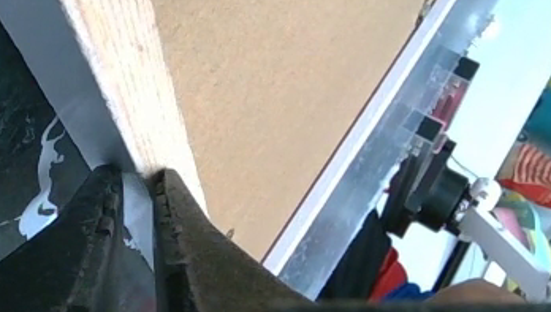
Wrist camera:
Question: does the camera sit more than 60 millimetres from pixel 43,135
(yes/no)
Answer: Yes

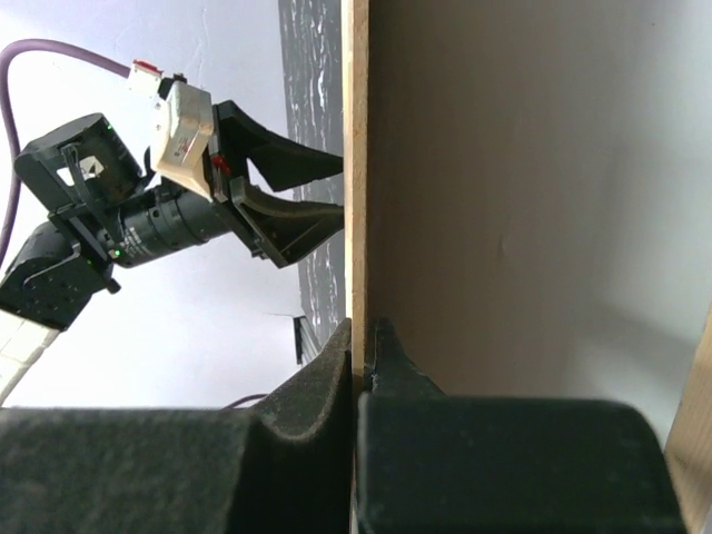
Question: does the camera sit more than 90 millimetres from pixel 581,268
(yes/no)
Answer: Yes

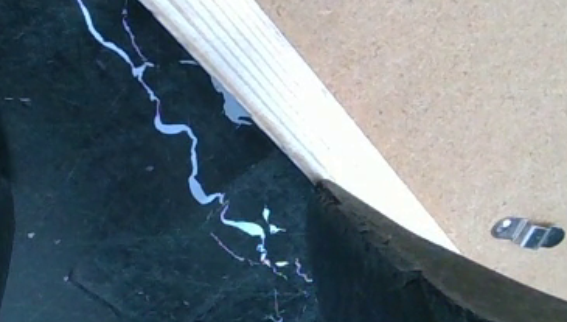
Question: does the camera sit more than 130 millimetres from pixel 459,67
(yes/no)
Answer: Yes

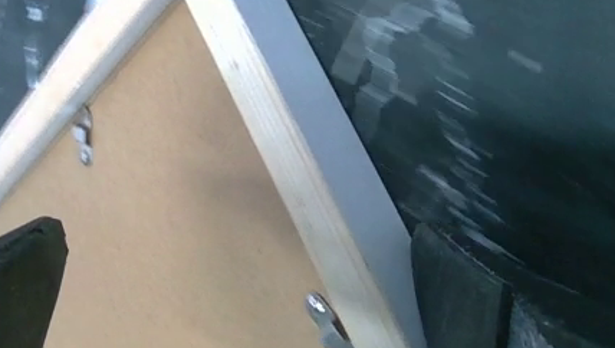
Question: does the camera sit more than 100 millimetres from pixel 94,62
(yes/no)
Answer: Yes

